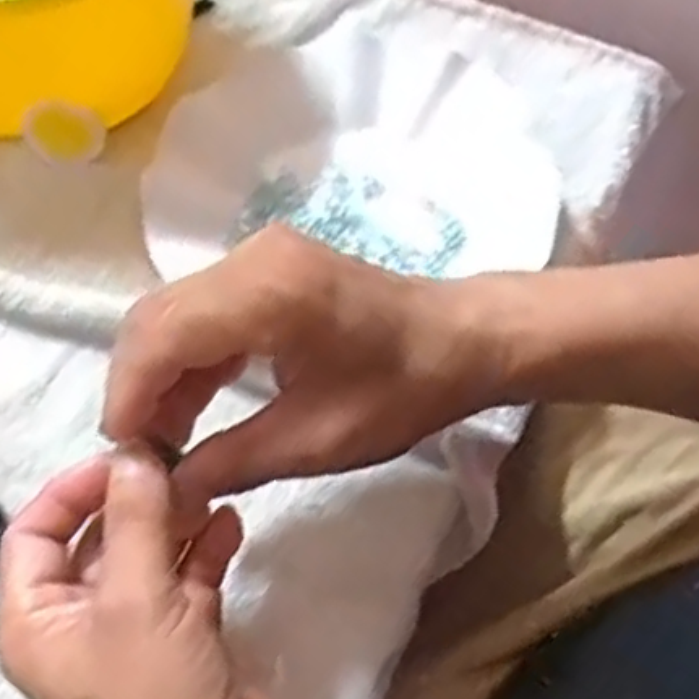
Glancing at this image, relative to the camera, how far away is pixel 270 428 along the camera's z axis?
1.024 feet

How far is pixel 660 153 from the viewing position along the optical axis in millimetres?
2130

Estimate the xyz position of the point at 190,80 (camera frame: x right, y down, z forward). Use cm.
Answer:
(-8.4, -13.8, 52.7)

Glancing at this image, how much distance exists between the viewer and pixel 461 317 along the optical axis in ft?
1.071

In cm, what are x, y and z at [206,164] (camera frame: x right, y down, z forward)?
(-6.7, -8.4, 46.3)

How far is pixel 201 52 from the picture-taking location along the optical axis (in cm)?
53.3

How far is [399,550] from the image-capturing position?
39.1 centimetres

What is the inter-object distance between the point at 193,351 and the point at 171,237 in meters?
0.164

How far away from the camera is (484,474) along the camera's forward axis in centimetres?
40.6

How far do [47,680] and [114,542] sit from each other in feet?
0.152

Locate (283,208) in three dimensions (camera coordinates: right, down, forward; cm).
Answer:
(-3.2, -6.5, 47.1)

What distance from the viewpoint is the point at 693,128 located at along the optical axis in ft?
6.809

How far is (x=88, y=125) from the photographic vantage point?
47.2 centimetres

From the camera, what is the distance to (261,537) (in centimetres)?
39.4

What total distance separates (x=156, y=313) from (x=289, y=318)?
4.4 centimetres

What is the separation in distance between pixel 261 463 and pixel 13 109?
0.246 m

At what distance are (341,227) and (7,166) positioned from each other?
167mm
